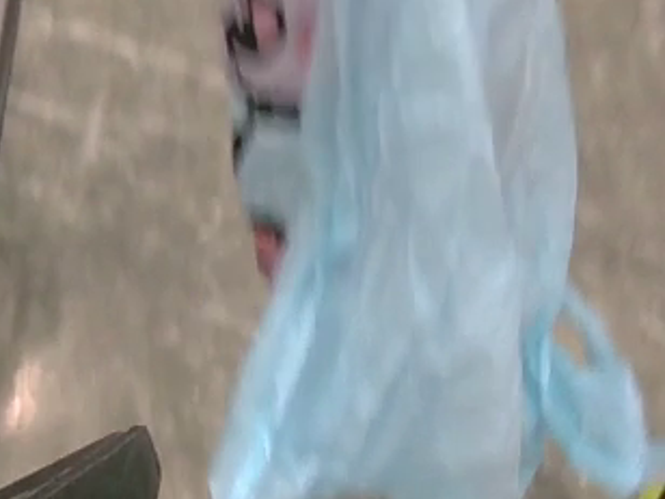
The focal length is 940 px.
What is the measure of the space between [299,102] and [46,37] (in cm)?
41.5

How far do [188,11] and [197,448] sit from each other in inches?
10.93

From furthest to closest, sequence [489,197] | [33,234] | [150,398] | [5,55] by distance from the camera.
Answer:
[5,55]
[33,234]
[150,398]
[489,197]

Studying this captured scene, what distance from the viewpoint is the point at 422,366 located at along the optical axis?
22.4 cm

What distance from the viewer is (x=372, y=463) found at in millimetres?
242

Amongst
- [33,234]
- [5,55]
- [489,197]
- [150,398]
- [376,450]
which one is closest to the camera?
[489,197]

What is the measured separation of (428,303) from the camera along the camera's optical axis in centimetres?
21.8

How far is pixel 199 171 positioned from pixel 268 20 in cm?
33.4

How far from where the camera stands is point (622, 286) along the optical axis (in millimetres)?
530

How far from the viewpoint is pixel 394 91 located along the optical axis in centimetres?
20.3

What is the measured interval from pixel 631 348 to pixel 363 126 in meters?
0.353

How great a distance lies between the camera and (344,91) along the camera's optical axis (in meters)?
0.213

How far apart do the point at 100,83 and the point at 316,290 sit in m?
0.393

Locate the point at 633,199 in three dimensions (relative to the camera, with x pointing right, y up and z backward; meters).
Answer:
(0.183, 0.030, -0.557)

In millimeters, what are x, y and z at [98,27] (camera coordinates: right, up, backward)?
(-139, 133, -604)

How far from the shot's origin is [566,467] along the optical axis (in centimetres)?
48.2

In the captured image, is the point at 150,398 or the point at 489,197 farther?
the point at 150,398

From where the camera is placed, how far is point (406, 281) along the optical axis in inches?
8.57

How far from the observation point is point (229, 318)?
20.43 inches

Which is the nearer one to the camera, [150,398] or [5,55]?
[150,398]

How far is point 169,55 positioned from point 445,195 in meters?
0.419

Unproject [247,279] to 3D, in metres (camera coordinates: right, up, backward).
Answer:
(-0.046, -0.018, -0.529)
